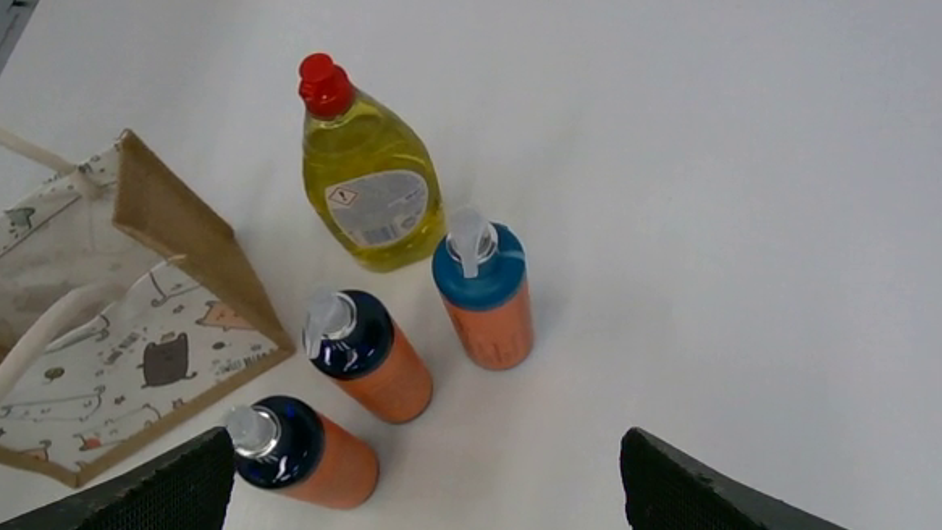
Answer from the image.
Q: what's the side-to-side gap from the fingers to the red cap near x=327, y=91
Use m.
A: left: 0.059 m
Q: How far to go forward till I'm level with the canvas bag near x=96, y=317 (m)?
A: 0.182 m
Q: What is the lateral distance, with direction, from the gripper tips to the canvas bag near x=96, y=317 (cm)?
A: left: 20.4 cm
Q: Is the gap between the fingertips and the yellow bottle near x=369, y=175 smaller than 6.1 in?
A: nope
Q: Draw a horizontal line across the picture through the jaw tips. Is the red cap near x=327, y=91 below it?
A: nope
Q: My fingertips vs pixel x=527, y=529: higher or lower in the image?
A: higher
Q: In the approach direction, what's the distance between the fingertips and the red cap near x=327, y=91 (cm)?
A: 26.4 cm
